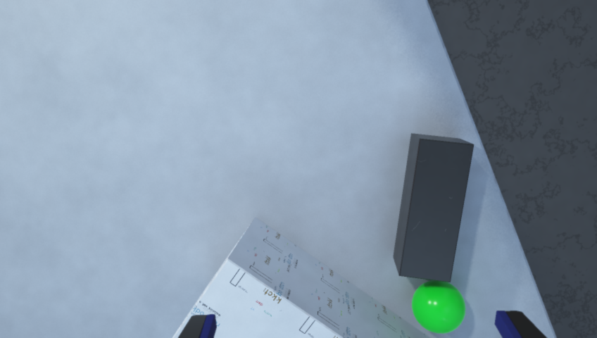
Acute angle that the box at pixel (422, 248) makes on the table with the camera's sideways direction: 84 degrees
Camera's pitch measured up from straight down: 11 degrees
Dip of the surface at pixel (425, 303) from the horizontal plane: 50 degrees
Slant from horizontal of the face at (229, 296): 0 degrees
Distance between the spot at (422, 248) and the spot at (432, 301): 4 cm
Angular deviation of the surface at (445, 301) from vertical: 52 degrees
